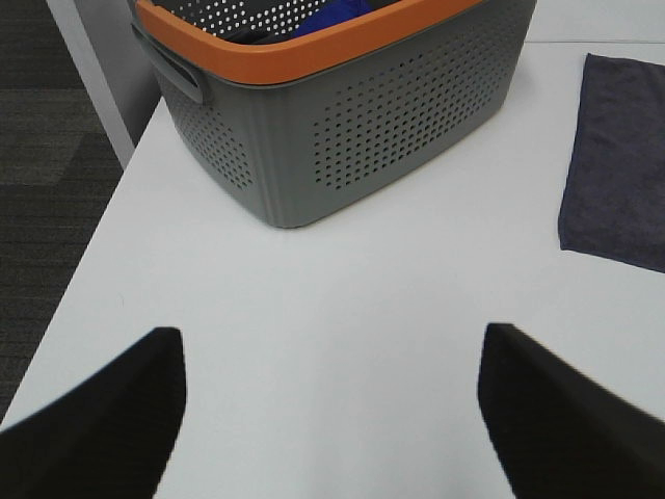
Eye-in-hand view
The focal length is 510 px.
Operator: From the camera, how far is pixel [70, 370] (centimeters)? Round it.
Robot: 40 cm
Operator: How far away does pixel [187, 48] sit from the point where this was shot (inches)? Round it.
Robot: 14 in
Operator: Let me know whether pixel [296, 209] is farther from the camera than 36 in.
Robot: Nope
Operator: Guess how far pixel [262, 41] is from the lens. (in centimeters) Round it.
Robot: 60 cm
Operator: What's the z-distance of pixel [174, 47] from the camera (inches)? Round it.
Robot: 15 in
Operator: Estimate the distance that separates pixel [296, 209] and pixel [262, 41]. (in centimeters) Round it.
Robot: 25 cm
